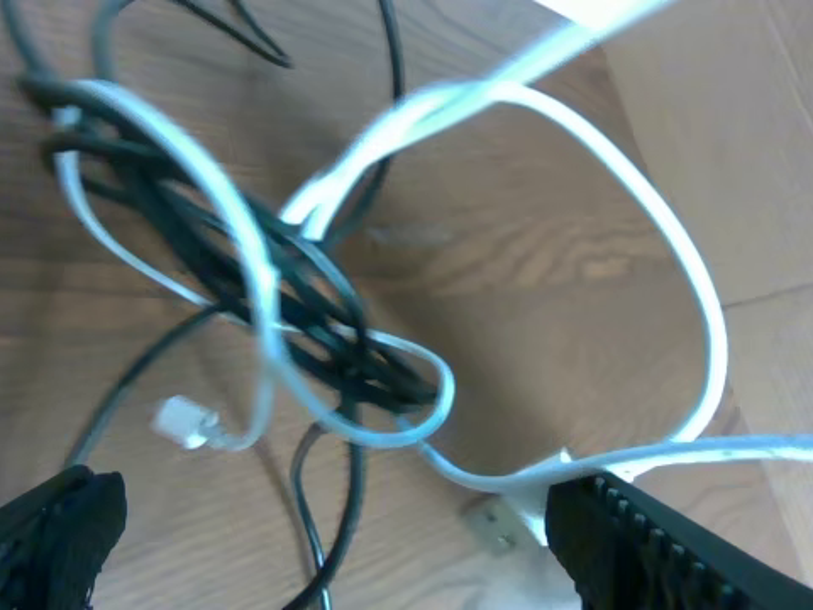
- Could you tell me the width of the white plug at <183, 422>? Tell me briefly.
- 1.8 cm, roughly.
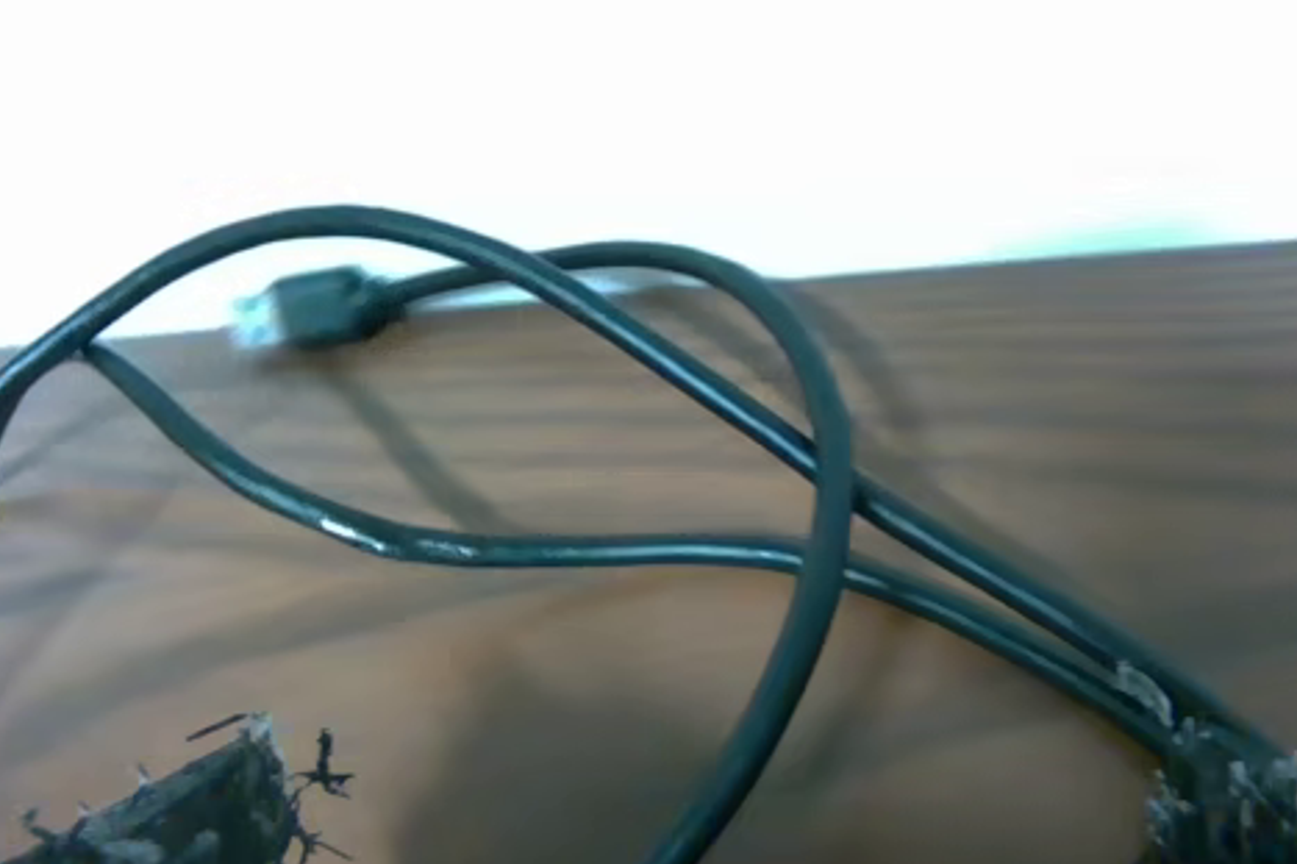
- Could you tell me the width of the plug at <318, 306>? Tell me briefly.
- 1.5 cm, roughly.
